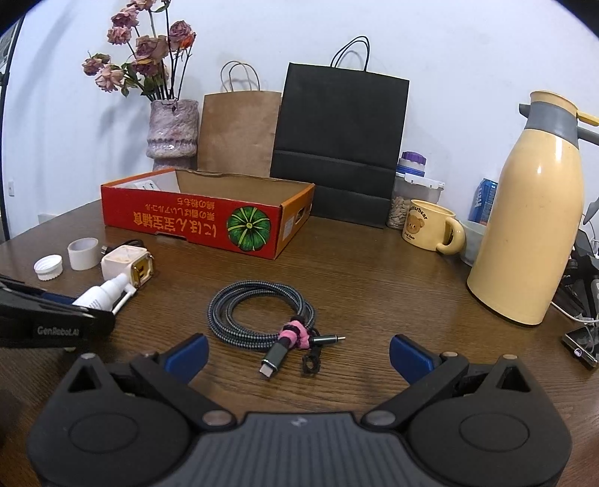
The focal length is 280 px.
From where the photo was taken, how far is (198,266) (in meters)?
0.319

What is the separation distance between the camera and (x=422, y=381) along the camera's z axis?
0.071m

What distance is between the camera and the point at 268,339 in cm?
20.3

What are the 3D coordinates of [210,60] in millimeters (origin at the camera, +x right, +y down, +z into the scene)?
(-245, -567, 565)

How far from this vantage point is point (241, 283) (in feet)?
0.867

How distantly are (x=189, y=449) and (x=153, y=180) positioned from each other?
0.589 metres

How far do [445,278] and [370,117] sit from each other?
0.345m

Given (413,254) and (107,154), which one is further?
(107,154)

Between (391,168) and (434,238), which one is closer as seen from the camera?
(434,238)

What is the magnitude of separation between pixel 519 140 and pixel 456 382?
0.381m

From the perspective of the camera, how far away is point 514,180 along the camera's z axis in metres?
0.266

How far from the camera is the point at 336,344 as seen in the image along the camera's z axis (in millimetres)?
230

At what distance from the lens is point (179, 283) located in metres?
0.280

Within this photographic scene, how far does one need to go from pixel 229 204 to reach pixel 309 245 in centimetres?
14.2

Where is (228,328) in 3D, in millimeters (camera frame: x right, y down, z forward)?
(-55, 45, 207)

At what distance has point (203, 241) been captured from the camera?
0.370 metres
